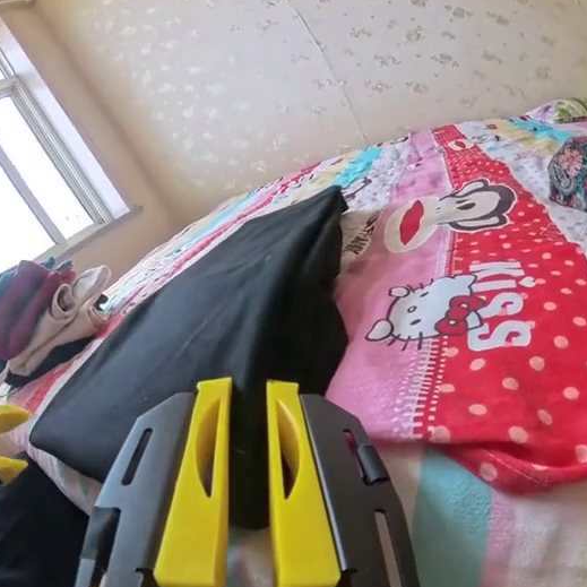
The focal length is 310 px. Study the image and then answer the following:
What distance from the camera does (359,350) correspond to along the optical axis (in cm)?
20.4

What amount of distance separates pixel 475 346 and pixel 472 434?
65 millimetres

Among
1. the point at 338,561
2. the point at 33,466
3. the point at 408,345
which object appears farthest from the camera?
the point at 33,466

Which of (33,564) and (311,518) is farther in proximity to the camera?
(33,564)

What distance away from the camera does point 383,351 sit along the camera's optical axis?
19.1 centimetres

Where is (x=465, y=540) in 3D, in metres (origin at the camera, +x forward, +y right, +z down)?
(0.086, 0.071, 0.085)

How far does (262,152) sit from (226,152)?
0.241 m

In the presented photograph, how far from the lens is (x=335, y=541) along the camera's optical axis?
0.055 m

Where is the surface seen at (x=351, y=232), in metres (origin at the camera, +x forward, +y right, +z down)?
(0.517, 0.092, -0.100)

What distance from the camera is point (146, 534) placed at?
0.161 ft

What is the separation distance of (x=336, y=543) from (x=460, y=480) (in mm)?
80

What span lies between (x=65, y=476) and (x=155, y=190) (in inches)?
90.53

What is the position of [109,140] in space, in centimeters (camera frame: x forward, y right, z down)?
(195.5, -121.6, -117.7)

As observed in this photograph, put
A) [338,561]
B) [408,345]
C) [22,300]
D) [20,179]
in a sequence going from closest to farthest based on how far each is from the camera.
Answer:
[338,561]
[408,345]
[22,300]
[20,179]

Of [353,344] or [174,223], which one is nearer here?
[353,344]

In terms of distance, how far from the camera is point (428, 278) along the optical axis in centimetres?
26.3

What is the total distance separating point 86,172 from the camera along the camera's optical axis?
1901mm

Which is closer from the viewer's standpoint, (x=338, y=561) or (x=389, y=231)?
(x=338, y=561)

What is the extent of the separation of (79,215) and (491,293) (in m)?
2.410

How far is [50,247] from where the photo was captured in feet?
5.449

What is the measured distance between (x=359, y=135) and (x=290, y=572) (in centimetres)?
185.5

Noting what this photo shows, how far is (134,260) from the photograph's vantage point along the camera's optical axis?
1935 millimetres

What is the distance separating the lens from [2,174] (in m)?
1.450
